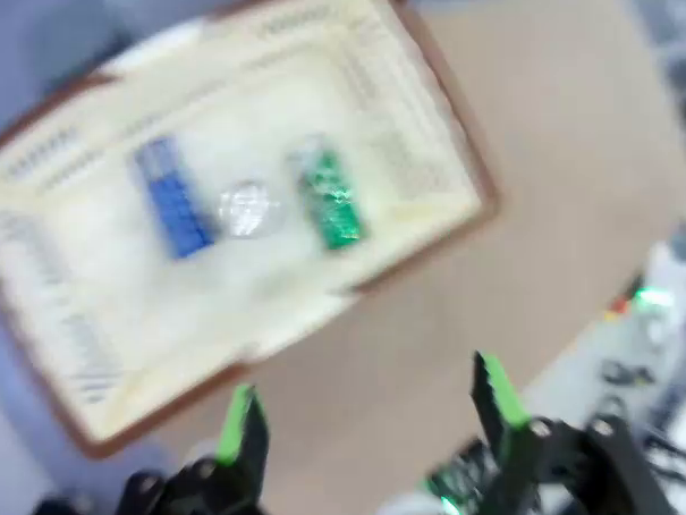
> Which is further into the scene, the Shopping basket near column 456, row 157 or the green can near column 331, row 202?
green can
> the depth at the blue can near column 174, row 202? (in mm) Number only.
397
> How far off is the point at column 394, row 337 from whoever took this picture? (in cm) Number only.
52.4
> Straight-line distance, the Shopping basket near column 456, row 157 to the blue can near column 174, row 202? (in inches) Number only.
11.0
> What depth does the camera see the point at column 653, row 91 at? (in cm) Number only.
70.0
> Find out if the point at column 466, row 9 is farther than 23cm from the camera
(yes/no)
Yes.
